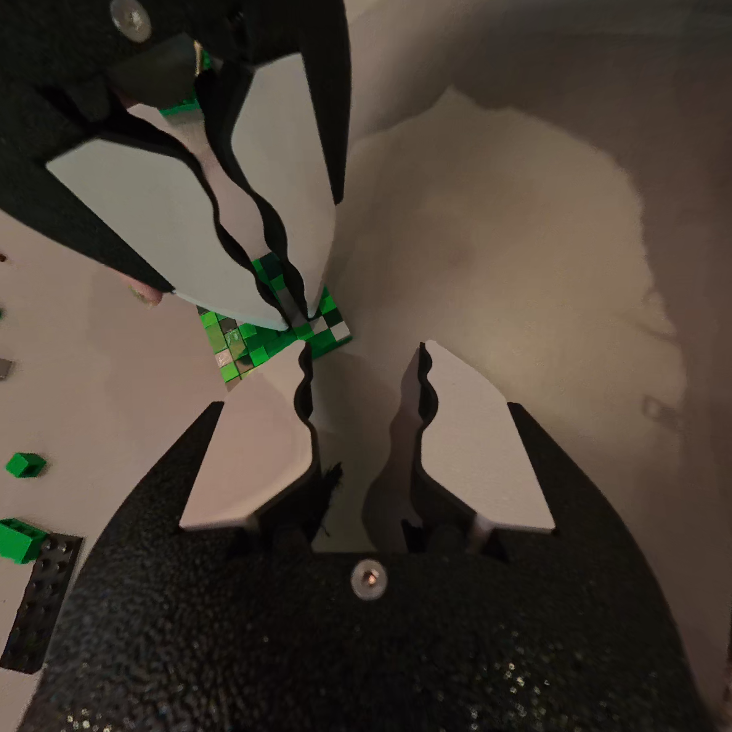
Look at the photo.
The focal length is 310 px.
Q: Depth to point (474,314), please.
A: 14.8 cm
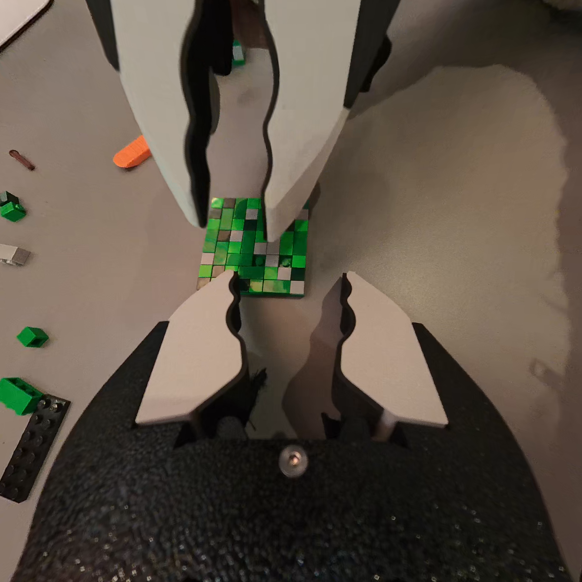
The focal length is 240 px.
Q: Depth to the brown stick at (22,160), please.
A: 19.0 cm
